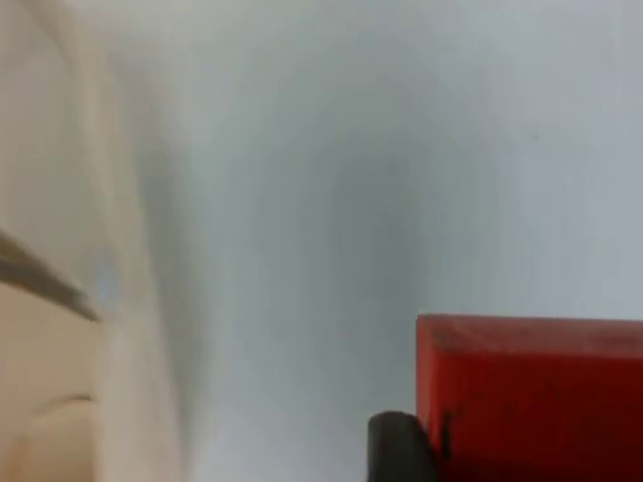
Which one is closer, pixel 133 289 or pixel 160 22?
pixel 133 289

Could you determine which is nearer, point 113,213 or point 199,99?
point 113,213

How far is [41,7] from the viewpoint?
26.9cm

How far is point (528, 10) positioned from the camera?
0.444 meters

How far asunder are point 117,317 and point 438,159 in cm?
22.3

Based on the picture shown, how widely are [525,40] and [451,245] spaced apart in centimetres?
12.6

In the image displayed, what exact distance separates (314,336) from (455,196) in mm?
105

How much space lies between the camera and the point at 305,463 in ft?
1.234

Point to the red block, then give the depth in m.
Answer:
[564,390], 0.102 m

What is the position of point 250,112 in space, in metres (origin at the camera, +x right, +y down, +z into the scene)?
(-0.039, -0.071, 0.429)

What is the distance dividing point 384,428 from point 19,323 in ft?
1.077

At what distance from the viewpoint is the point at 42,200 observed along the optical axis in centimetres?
21.8

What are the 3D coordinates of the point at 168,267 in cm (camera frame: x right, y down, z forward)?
(-8.0, 1.4, 40.5)

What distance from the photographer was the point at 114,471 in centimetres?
23.9

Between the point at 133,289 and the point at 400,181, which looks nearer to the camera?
the point at 133,289

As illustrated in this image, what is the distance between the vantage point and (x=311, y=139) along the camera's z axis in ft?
1.391

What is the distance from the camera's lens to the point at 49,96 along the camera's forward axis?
0.243 m

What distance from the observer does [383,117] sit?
1.401 feet
